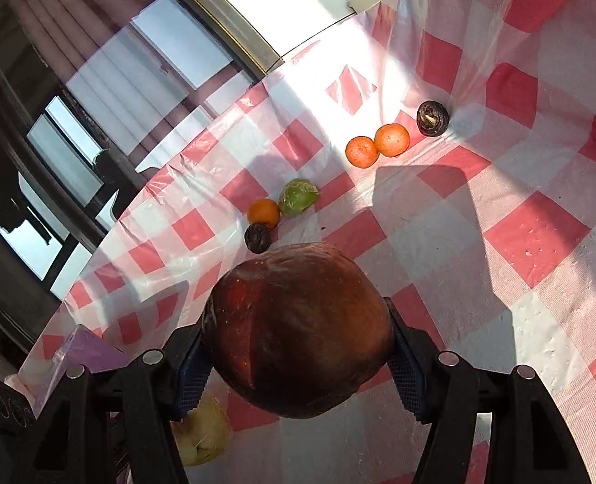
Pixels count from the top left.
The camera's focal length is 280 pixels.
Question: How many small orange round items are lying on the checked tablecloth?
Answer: There are three small orange round items on the tablecloth.

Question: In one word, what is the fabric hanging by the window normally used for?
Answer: Shading

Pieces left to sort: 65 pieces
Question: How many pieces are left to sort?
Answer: There are 65 pieces left to sort.

Question: In terms of distance from the camera, by what margin does the spot at pixel 486,191 exceed the spot at 296,331 in centimeters? Tell me briefly.
Answer: By about 10.2 centimetres.

Question: What is the depth value of the spot at pixel 80,331 in centimeters? Answer in a sentence.
Answer: I'd estimate 26.0 centimetres.

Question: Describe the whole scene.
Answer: A black gripper holds a large, dark reddish-brown round object above a table covered with a red and white checked plastic cloth. Several small round items in orange, green and dark brown lie on the cloth. Sunlight casts strong shadows across it, and there are windows and a curtain in the background.

